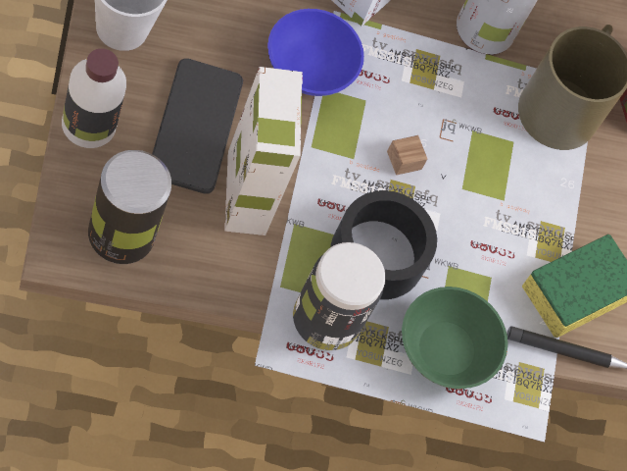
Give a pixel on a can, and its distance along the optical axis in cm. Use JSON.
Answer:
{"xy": [128, 206], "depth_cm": 176.9}

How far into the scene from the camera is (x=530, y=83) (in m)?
2.02

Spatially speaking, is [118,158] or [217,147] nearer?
[118,158]

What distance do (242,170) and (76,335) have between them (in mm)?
926

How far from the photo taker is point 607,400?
2832 millimetres

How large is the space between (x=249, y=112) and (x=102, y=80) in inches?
5.62

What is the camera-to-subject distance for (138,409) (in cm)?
267.4

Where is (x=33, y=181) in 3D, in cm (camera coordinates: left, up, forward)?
(40.6, 7.9, 278.9)

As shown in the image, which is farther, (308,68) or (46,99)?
(46,99)

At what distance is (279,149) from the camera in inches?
69.58

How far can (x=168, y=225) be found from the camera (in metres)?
1.91

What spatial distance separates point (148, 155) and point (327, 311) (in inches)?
8.74

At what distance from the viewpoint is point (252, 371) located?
2734mm

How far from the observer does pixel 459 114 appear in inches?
79.97

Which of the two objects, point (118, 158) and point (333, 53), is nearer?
point (118, 158)

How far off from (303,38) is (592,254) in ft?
1.24

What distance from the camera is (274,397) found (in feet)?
8.94

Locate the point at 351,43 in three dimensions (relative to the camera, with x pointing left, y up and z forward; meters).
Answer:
(-0.039, 0.201, 2.015)
